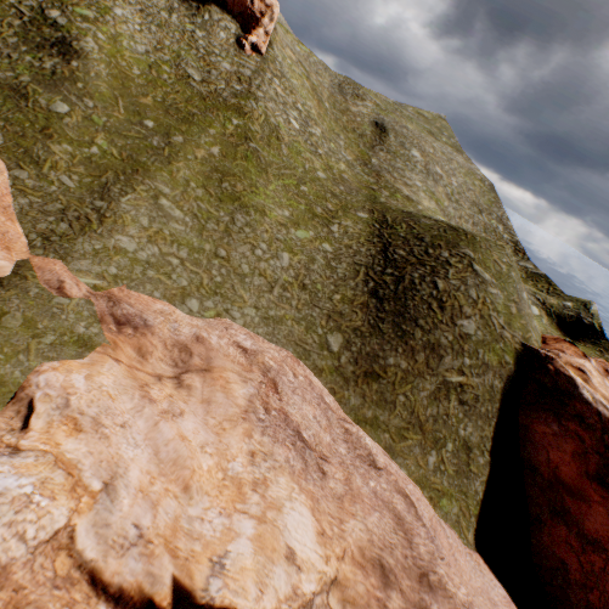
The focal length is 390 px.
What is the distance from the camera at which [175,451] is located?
56.1 ft

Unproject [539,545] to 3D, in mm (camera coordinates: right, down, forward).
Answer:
(15136, 15532, 27065)

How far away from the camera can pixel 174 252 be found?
83.0ft

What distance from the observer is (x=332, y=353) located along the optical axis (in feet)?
90.0

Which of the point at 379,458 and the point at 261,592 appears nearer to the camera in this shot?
the point at 261,592

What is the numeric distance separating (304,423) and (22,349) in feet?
47.3

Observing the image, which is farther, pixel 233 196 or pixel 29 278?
pixel 233 196

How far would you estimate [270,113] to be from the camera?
4095 centimetres

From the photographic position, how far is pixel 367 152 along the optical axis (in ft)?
174

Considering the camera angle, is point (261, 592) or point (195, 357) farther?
point (195, 357)

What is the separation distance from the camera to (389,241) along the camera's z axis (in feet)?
114

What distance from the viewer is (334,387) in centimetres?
2601

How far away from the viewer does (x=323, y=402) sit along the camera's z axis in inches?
933

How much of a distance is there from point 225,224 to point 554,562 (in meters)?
31.1

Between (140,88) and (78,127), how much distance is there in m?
8.96

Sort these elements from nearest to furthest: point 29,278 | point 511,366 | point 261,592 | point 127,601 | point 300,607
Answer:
point 127,601, point 261,592, point 300,607, point 29,278, point 511,366

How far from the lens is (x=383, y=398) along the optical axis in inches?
1055

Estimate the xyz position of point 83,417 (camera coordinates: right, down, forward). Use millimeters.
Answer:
(-9541, 4825, 16373)

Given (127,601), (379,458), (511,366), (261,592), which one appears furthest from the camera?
(511,366)

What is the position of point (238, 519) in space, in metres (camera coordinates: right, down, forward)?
(-2.75, 8.82, 16.30)

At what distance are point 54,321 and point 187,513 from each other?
37.3 ft

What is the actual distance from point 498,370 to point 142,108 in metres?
36.2

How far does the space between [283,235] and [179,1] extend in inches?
1321
